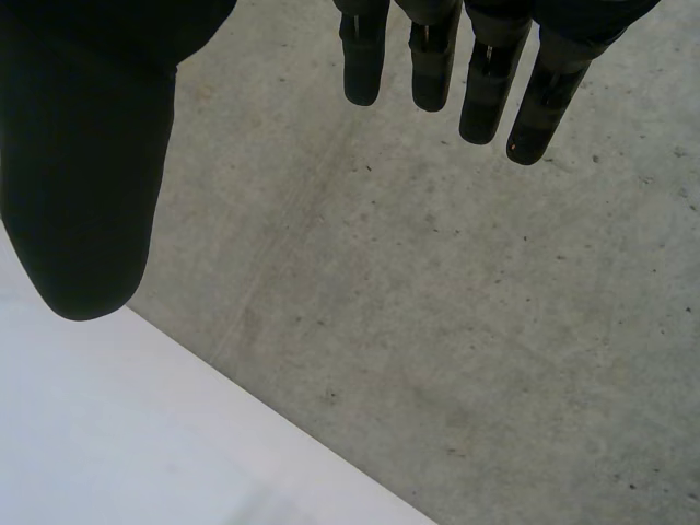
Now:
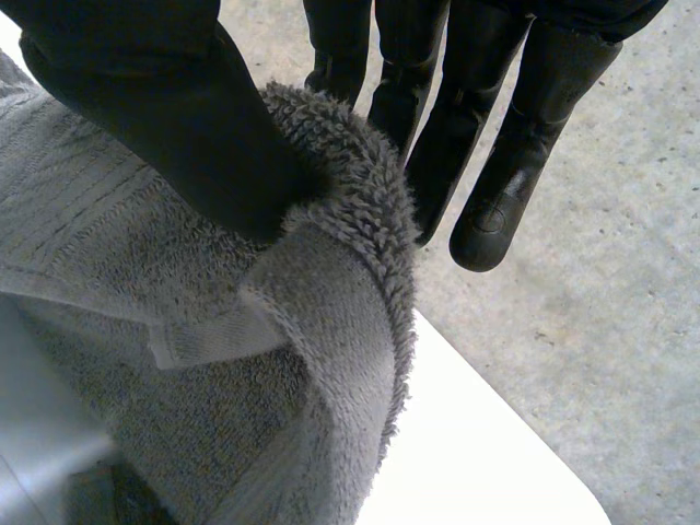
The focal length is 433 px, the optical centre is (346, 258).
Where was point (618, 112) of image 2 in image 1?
[454, 250]
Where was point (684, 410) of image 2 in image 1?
[584, 489]
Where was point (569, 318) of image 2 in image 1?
[469, 429]
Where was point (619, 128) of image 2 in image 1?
[459, 262]
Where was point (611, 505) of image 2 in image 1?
out of view
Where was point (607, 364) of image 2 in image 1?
[513, 463]
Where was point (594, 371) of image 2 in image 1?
[504, 472]
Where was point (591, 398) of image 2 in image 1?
[510, 499]
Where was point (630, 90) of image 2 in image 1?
[458, 232]
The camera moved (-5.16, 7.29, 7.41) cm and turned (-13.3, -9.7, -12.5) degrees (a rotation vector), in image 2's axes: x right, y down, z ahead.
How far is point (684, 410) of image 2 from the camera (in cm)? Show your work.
Match in image 1: (584, 489)
Lens distortion: small
With the camera's turn undone = (584, 489) rotated by (13.3, 9.7, 12.5) degrees = (609, 440)
Disparity in x = 609 - 684 = -75 px
Pixels from centre = 609 - 346 = 263 px
Depth = (focal length × move right - pixels from centre × move ahead) / disparity = (433 × (-5.16) - 263 × 7.41) / (-75) = (-2234.28 - 1948.83) / (-75) = -4183.11 / (-75) = 55.8 cm
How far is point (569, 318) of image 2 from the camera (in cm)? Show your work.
Match in image 1: (469, 429)
Lens distortion: small
With the camera's turn undone = (469, 429) rotated by (13.3, 9.7, 12.5) degrees = (511, 357)
Disparity in x = 511 - 569 = -58 px
Pixels from centre = 511 - 346 = 165 px
Depth = (focal length × move right - pixels from centre × move ahead) / disparity = (433 × (-5.16) - 165 × 7.41) / (-58) = (-2234.28 - 1222.65) / (-58) = -3456.93 / (-58) = 59.6 cm
